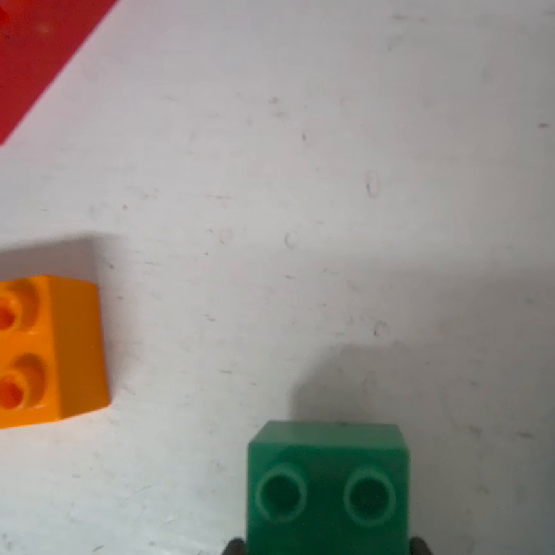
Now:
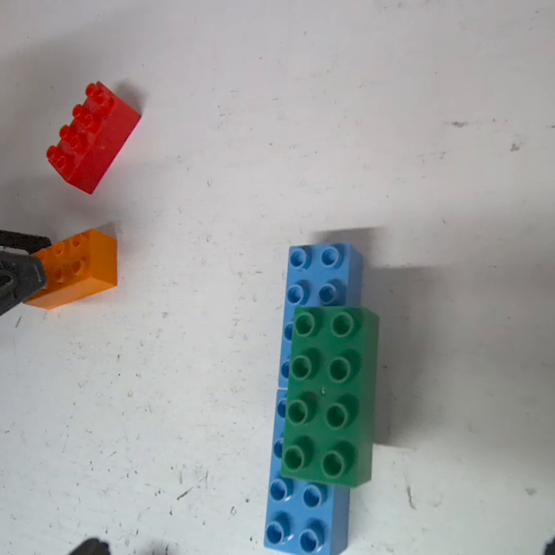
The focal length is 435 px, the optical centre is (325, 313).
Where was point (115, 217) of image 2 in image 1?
[89, 225]
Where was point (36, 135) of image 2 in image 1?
out of view
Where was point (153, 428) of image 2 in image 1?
out of view
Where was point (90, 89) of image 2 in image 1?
out of view
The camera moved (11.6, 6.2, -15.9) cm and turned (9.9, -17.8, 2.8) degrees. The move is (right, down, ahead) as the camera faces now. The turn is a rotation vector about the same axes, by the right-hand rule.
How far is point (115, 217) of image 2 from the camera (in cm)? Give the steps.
In image 1: (89, 225)
Lens distortion: small, but non-square pixels can throw off triangulation
Estimated depth ~ 29.4 cm
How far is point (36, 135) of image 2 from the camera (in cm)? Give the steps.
In image 1: out of view, so can't triangulate
Estimated depth ~ 35.0 cm
